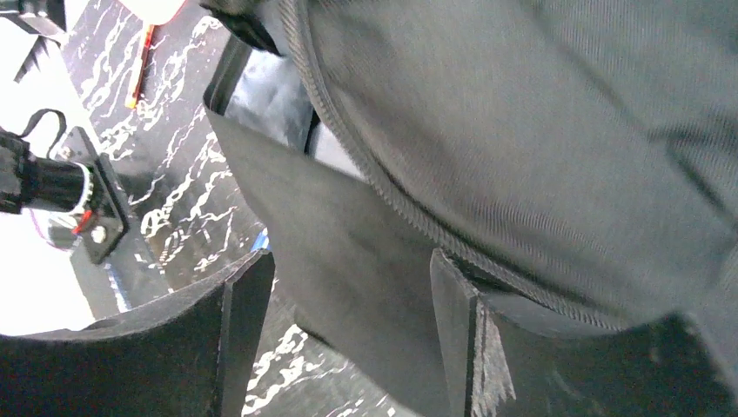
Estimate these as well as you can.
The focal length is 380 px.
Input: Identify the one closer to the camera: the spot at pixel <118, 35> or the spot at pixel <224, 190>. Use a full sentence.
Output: Of the spot at pixel <224, 190> and the spot at pixel <118, 35>, the one nearer the lens is the spot at pixel <224, 190>.
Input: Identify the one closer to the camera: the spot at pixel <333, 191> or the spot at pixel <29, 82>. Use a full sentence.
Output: Of the spot at pixel <29, 82> and the spot at pixel <333, 191>, the one nearer the lens is the spot at pixel <333, 191>.
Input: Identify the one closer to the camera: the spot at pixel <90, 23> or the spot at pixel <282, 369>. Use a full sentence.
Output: Of the spot at pixel <282, 369> and the spot at pixel <90, 23>, the one nearer the lens is the spot at pixel <282, 369>.
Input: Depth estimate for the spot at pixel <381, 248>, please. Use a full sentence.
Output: Measured from the camera, the spot at pixel <381, 248> is 19.1 cm away.
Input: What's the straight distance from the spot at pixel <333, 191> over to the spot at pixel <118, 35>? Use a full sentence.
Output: A string stretched from the spot at pixel <333, 191> to the spot at pixel <118, 35> would measure 48.7 cm.
